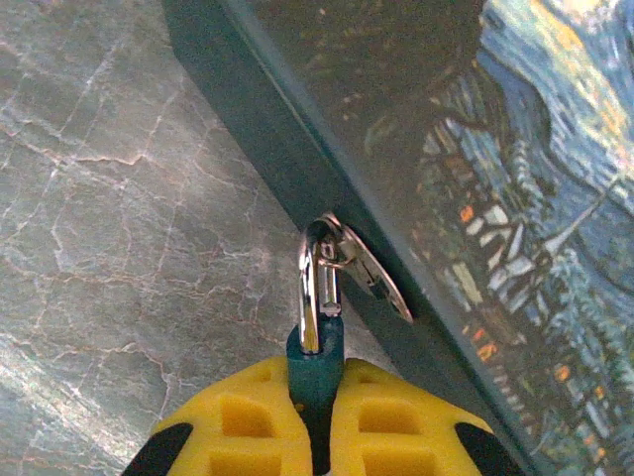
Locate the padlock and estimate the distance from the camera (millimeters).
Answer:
(313, 326), 73 millimeters

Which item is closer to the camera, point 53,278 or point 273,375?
point 273,375

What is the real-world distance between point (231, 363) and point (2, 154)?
0.301 feet

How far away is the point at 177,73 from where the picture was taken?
0.399ft

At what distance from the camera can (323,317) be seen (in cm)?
7.7

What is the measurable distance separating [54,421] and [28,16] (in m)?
0.119

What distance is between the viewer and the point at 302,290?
7.4cm

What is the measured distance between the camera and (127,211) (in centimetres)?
11.9

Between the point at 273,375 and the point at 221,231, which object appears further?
the point at 221,231

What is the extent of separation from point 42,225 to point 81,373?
0.046 meters

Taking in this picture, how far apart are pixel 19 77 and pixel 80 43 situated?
20 mm

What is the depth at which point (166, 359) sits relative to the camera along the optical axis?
0.123m

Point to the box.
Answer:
(515,198)

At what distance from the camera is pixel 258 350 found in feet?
0.429

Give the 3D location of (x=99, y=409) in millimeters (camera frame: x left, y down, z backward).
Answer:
(68, 54, -118)

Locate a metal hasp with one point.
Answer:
(374, 276)

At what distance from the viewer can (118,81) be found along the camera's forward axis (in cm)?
11.7

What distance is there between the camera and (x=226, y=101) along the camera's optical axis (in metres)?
0.105

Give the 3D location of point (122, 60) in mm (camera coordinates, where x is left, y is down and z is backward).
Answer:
(61, -53, -117)
